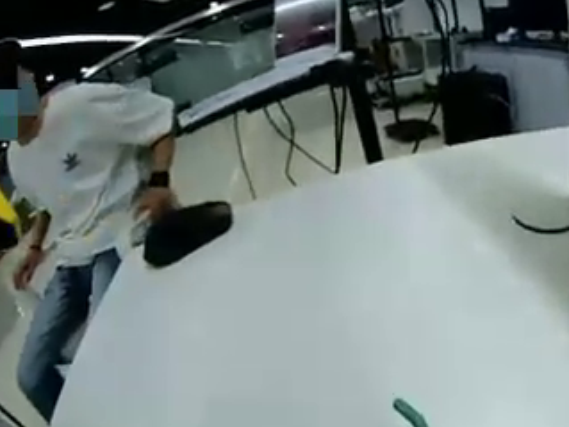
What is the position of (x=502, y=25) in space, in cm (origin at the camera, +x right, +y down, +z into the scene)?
(131.8, -137.2, 204.4)

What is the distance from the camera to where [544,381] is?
11.8 centimetres

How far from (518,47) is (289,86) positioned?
1925mm

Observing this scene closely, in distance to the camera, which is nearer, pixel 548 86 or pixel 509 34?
pixel 548 86

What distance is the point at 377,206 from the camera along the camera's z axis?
31.1 centimetres

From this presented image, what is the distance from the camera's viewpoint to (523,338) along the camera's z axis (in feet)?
0.467

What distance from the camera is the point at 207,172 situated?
13.328ft

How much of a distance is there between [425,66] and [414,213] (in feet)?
16.201

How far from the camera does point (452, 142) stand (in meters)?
2.405

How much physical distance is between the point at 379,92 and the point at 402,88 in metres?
0.305

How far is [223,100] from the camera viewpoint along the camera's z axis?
20.64 inches

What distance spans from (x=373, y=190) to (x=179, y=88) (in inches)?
268.11

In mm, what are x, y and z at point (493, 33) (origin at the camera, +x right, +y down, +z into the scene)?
(1279, -1324, 2102)

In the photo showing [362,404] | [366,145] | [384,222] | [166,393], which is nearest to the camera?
[362,404]

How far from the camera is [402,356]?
163 millimetres

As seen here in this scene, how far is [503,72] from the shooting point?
75.30 inches

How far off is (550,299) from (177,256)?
31.0 centimetres

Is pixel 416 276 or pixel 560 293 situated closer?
pixel 560 293

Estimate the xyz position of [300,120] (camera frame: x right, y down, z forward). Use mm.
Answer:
(132, -1007, 4041)

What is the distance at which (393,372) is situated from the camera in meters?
0.157

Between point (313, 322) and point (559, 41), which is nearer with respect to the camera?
point (313, 322)

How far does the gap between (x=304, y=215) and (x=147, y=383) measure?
19.5 centimetres

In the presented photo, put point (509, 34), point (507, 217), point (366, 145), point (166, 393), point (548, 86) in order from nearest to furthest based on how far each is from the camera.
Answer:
1. point (166, 393)
2. point (507, 217)
3. point (366, 145)
4. point (548, 86)
5. point (509, 34)
